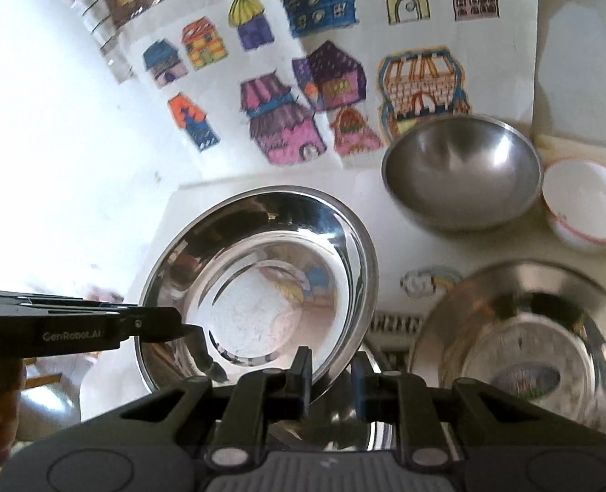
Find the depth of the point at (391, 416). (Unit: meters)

0.086

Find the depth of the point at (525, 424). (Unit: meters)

0.054

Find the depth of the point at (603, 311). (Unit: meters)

0.156

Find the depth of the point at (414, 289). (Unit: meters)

0.247

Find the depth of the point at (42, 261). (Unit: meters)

0.996

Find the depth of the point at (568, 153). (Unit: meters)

0.235

